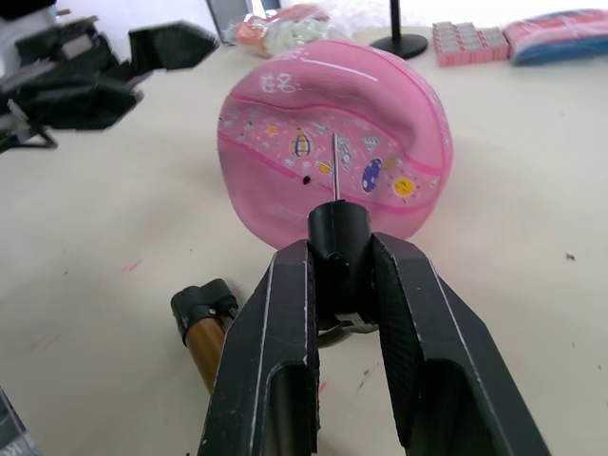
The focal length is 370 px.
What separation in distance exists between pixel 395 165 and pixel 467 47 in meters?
0.43

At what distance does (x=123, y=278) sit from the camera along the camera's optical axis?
356 mm

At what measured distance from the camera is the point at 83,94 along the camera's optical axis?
0.649ft

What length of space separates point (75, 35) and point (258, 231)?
0.566ft

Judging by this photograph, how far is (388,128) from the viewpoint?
9.11 inches

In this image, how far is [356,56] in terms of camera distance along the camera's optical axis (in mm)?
228

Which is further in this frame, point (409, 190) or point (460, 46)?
point (460, 46)

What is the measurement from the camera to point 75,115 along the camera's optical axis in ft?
0.69

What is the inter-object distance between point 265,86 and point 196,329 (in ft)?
0.59

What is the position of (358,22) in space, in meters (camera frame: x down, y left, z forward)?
(-0.366, -0.092, 0.661)

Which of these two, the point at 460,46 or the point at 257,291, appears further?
the point at 460,46

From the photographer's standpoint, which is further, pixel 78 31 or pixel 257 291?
pixel 78 31

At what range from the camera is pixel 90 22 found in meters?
0.23

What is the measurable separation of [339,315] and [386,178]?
0.527 ft

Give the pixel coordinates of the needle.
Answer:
[334,167]

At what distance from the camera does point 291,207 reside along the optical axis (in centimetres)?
27.7

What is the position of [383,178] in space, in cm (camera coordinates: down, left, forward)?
(-3.0, -4.9, 23.7)

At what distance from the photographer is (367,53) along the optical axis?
226mm
